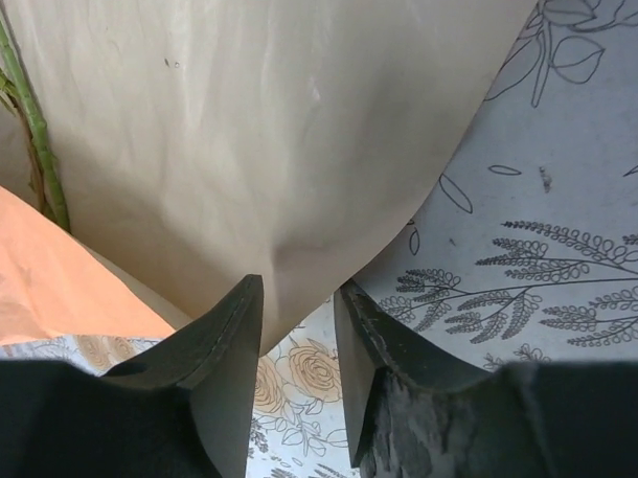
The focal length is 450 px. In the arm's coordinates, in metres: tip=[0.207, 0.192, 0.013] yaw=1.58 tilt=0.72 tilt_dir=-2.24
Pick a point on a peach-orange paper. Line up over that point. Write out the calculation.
Peach-orange paper: at (24, 289)
Where the gripper would land: (309, 279)
Gap right in the picture ≈ -0.214 m
Gap up in the picture ≈ -0.076 m
Picture right, in the arm's axes = (cos(yaw), sin(yaw)) = (cos(1.58), sin(1.58)) = (-0.009, 1.000)
Picture up, in the arm's axes = (-sin(yaw), cos(yaw)) = (-1.000, -0.009)
Move = gap right × picture right + gap up × picture up = -0.214 × (-0.009, 1.000) + (-0.076) × (-1.000, -0.009) = (0.078, -0.213) m
Goal = tip + move = (0.207, 0.192) + (0.078, -0.213) = (0.285, -0.021) m
Distance to move = √(0.078² + (-0.213)²) = 0.227 m
Lined up already (within 0.02 m)? 0.227 ≥ 0.02, so no
